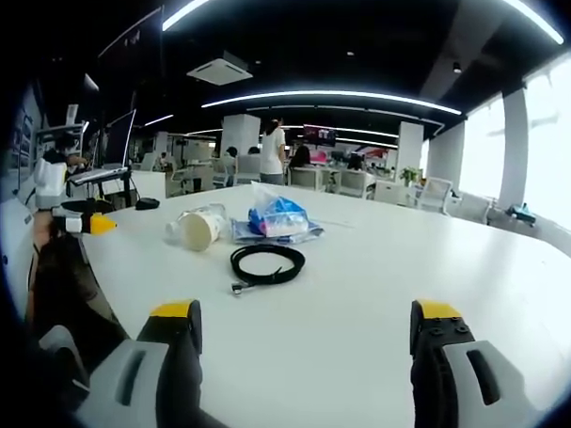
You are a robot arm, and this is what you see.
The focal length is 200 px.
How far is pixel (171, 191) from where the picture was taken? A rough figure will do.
About 4.0 m.
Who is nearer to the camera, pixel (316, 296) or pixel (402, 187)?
Pixel (316, 296), it seems.
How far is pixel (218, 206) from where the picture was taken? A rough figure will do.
That's 0.5 m.
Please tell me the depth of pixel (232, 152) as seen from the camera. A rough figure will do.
About 4.1 m from the camera.
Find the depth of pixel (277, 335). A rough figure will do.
Estimated at 0.2 m.
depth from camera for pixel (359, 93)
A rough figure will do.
About 3.7 m.
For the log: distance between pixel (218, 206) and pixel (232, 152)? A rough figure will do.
The distance is about 3.9 m.
